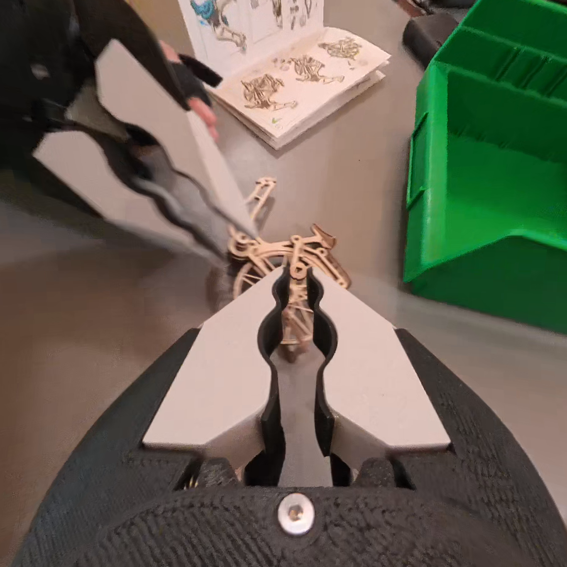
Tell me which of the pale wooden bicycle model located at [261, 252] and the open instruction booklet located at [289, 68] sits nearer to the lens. Between the open instruction booklet located at [289, 68] and the pale wooden bicycle model located at [261, 252], the nearer to the camera turns out to be the pale wooden bicycle model.
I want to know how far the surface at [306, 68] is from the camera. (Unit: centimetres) From the lens, the surface at [306, 68] is about 30.2cm away.
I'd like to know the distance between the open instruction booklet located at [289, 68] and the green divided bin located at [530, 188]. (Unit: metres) The segment joining the open instruction booklet located at [289, 68] and the green divided bin located at [530, 188] has a length of 0.254m.
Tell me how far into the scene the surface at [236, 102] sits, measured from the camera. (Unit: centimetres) The surface at [236, 102] is at a depth of 27.9cm.
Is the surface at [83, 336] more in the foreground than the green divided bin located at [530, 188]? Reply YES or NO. YES
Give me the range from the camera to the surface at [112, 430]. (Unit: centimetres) Seen from the camera, the surface at [112, 430] lies at a depth of 6.7cm.
